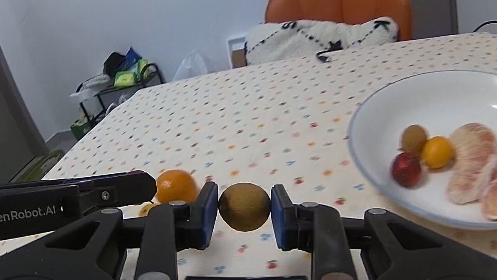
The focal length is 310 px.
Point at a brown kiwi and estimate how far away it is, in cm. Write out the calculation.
Pixel: (244, 206)
Endpoints: (244, 182), (244, 231)
Size in pixels = 231 - 182 = 49 px
True size: about 2.1 cm
Distance = focal length * true size / size in pixels = 310 * 2.1 / 49 = 13.3 cm
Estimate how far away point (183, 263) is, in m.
0.210
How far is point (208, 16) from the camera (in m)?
1.767
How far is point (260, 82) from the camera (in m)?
0.487
